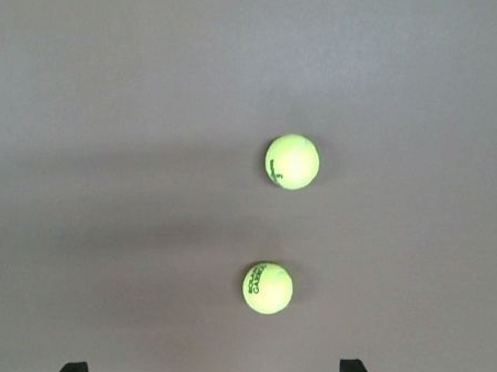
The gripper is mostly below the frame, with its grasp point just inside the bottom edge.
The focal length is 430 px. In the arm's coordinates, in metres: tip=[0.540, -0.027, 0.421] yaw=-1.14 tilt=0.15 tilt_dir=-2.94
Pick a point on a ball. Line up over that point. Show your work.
Ball: pixel (292, 156)
Going straight down, the gripper lands at: (242, 176)
Error right in the picture: about 0.062 m
Error up in the picture: about 0.033 m
Picture right, in the arm's axes = (cos(yaw), sin(yaw)) = (cos(-1.14), sin(-1.14)) = (0.418, -0.909)
Picture up, in the arm's axes = (-sin(yaw), cos(yaw)) = (0.909, 0.418)
Move = error right * picture right + error up * picture up = 0.062 * (0.418, -0.909) + 0.033 * (0.909, 0.418) = (0.056, -0.043) m
New position = tip + move = (0.540, -0.027) + (0.056, -0.043) = (0.596, -0.070) m
Length of the move = sqrt(0.056^2 + (-0.043)^2) = 0.071 m
Lined up before moving (within 0.02 m)? 0.071 >= 0.02, so no
